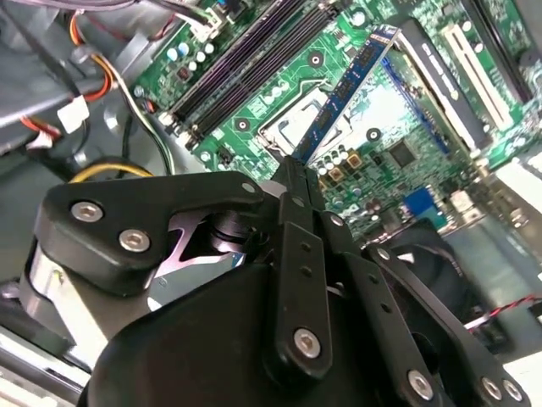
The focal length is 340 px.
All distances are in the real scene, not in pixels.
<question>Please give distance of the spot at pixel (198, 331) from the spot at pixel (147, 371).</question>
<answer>I'd say 0.5 inches.</answer>
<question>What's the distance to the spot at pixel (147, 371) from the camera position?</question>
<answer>2.1 inches, roughly.</answer>
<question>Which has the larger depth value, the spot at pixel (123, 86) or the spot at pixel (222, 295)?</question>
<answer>It would be the spot at pixel (123, 86).</answer>
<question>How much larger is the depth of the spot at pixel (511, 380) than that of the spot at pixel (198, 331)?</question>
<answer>Approximately 0.9 inches.</answer>
